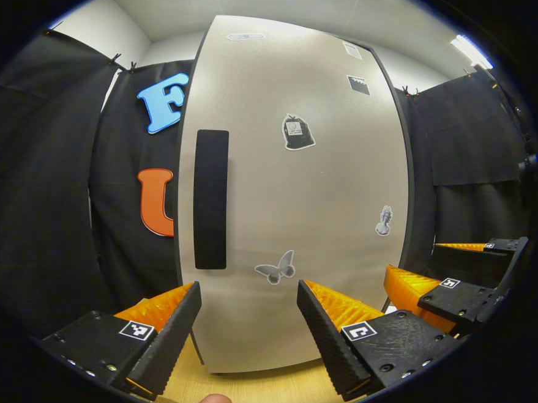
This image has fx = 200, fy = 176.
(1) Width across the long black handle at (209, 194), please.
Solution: approx. 0.038 m
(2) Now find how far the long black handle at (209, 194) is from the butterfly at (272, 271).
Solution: approx. 0.140 m
